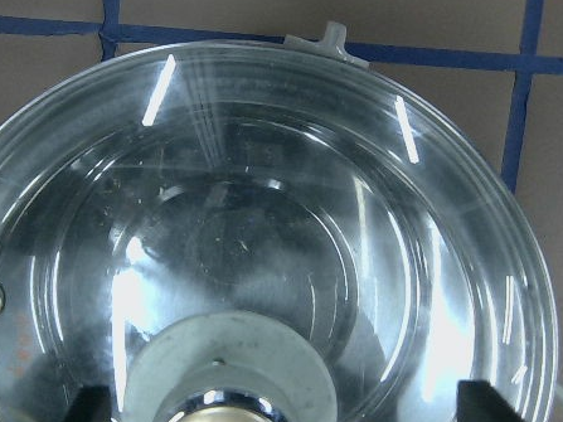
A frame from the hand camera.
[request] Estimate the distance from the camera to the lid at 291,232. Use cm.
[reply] It's roughly 25.5 cm from the lens.
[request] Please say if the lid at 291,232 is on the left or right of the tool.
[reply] Right for the lid at 291,232.
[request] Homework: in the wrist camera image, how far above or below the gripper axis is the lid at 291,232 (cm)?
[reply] That's 2.8 cm up, gripper frame.
